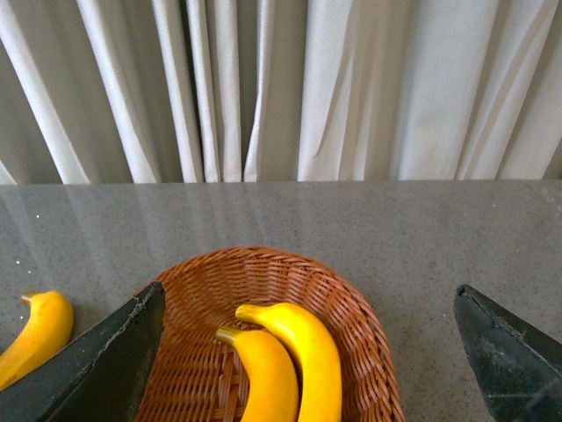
Question: sideways + vertical offset from gripper axis to the woven basket at pixel (198, 381)
Use mm. Roughly is fine. Digits only. Positive means left and up.
Answer: [+82, -213]

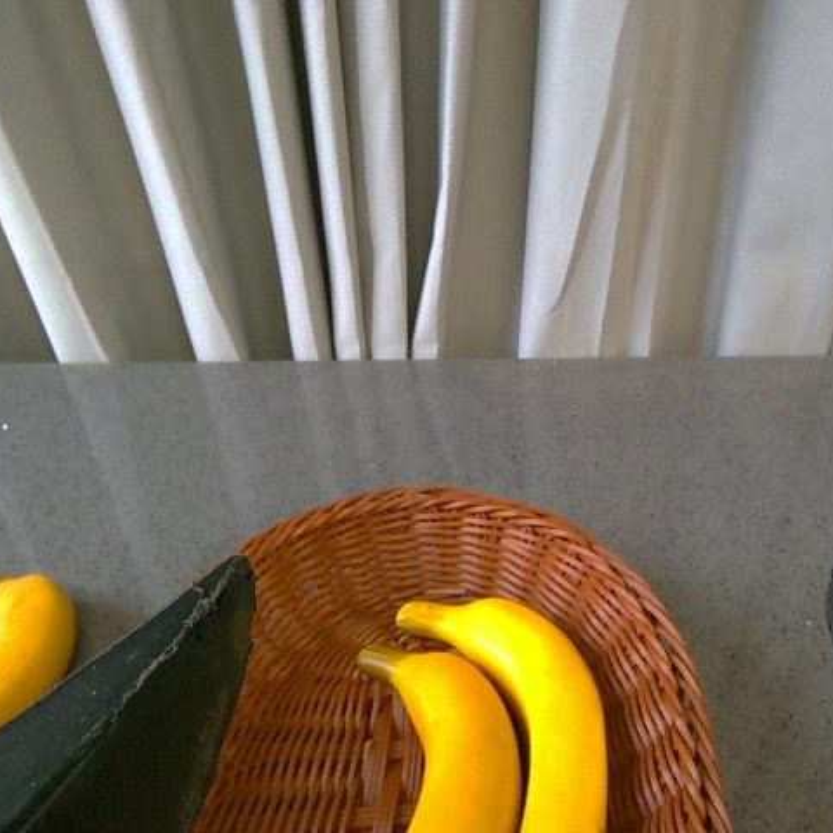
Question: sideways + vertical offset from gripper axis to the woven basket at pixel (320, 754)
Use mm. Roughly is fine. Digits only. Count left and up as positive.
Answer: [+82, -214]

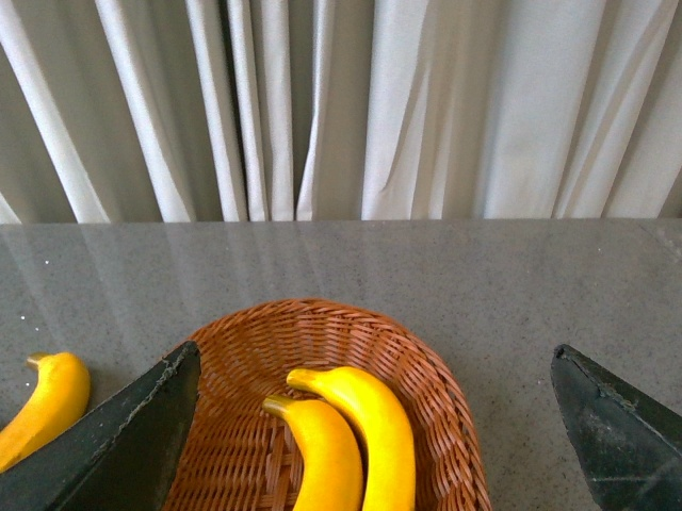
Question: sideways + vertical offset from gripper axis to the banana at pixel (58, 401)
Use mm. Roughly is fine. Digits only. Use signs: + is left and up.
Answer: [+235, -197]

